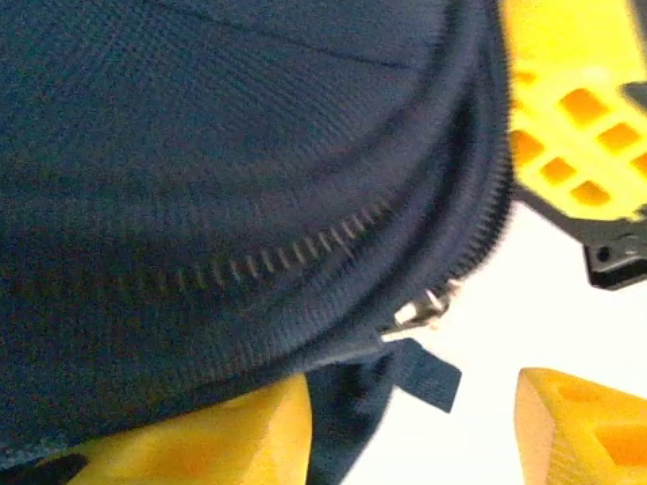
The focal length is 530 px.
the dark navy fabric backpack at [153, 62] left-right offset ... 0.03 meters to the left
